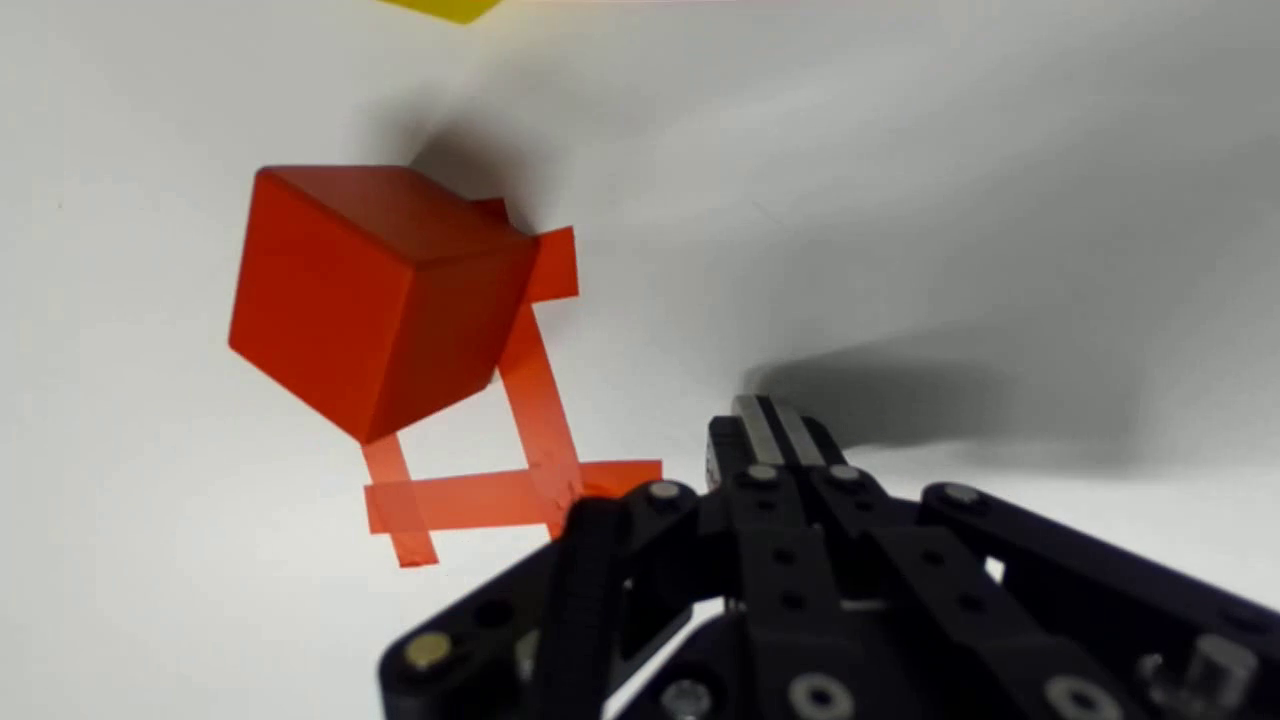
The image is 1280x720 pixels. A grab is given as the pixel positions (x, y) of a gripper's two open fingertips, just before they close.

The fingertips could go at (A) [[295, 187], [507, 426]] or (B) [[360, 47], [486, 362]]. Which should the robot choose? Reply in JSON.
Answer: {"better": "A", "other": "slips"}

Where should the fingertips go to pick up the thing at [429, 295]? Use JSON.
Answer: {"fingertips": [[390, 119], [412, 439]]}

